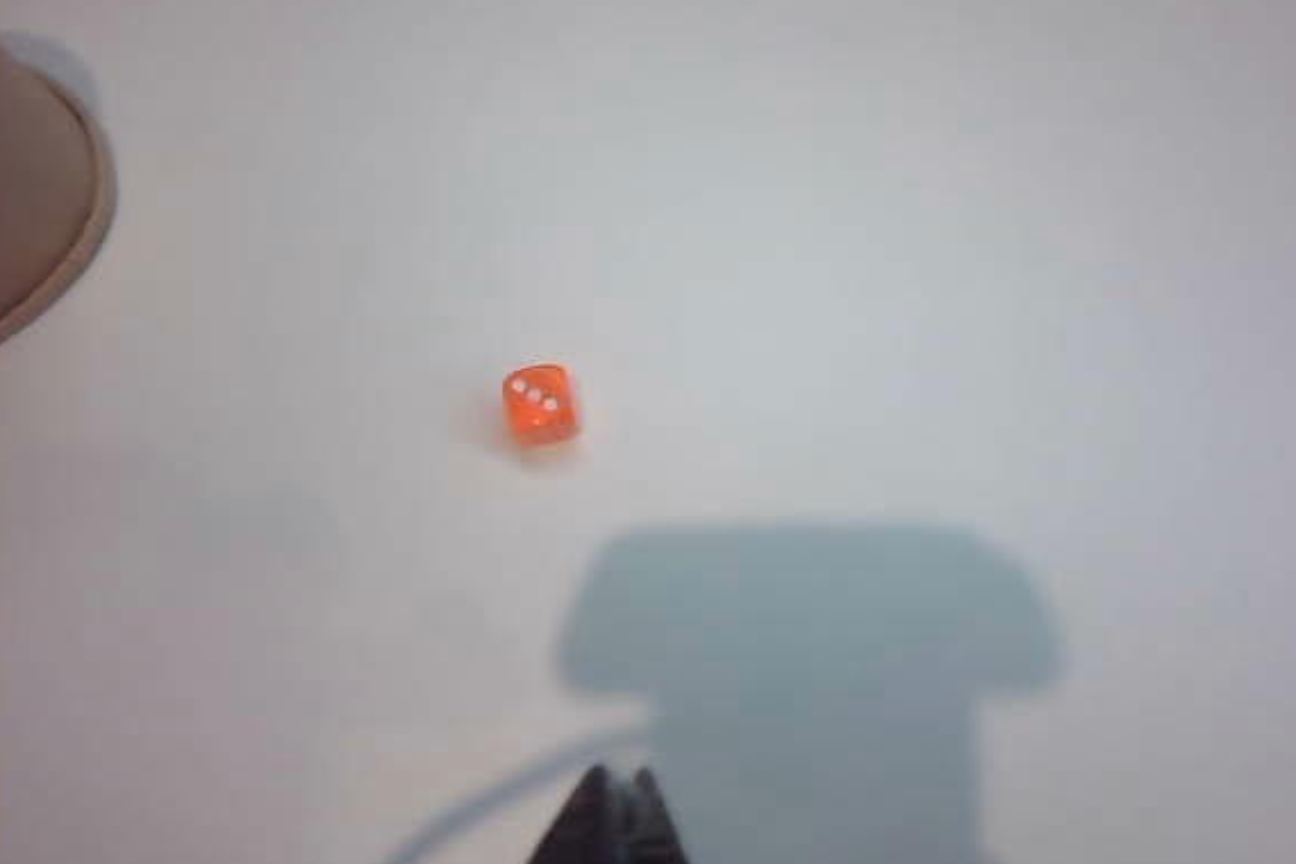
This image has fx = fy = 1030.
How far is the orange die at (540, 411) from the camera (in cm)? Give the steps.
Real size ≈ 1.6 cm
Opposite edges: (531, 363), (547, 446)
Size in pixels = sqrt((547 - 531)^2 + (446 - 363)^2) = 85 px
Depth = focal length * real size / size in pixels = 1030 * 1.6 / 85 = 19.4 cm
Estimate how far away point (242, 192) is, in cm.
21.7
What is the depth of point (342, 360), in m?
0.204
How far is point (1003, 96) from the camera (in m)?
0.227
